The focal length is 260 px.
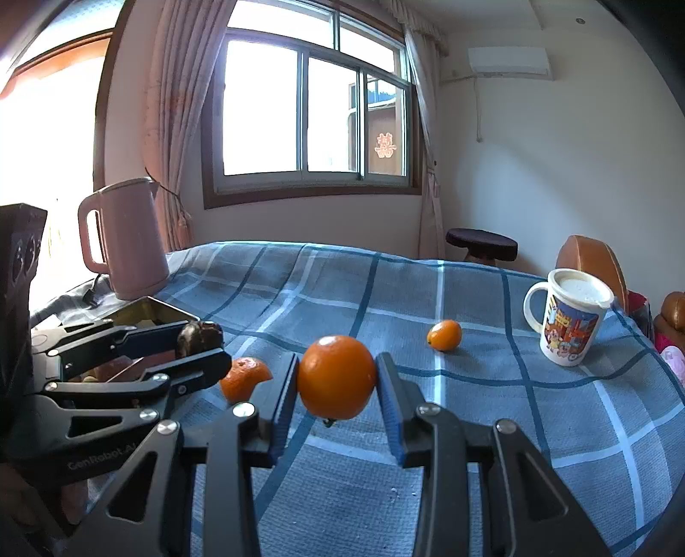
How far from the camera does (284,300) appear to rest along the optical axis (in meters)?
0.369

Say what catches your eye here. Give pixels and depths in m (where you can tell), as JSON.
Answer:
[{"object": "partly hidden orange", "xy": [243, 379], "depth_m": 0.194}, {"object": "pink kettle", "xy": [124, 240], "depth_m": 0.369}, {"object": "dark stool", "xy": [482, 244], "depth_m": 1.719}, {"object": "small orange", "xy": [445, 335], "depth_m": 0.266}, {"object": "white cartoon mug", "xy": [570, 317]}]

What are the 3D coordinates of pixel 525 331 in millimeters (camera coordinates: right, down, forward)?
(263, 53, 288)

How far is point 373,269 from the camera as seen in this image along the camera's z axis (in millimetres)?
394

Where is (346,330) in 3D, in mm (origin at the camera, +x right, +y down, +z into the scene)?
(14, 45, 318)

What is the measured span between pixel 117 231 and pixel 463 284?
60.2cm

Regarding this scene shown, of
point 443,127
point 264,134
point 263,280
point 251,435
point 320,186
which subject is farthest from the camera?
point 443,127

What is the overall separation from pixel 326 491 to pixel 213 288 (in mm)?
378

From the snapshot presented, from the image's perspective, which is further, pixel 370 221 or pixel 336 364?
pixel 370 221

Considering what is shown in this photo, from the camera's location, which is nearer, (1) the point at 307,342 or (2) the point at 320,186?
(1) the point at 307,342

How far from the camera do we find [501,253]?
1.664 m

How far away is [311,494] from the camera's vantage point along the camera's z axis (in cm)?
13.2

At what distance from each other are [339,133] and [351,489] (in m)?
1.921

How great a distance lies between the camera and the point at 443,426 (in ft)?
0.219

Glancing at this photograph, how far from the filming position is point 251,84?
1.060 m

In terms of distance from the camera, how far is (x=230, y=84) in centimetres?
98.2

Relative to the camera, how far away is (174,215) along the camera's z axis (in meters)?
0.932

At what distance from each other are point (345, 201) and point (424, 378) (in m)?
1.597
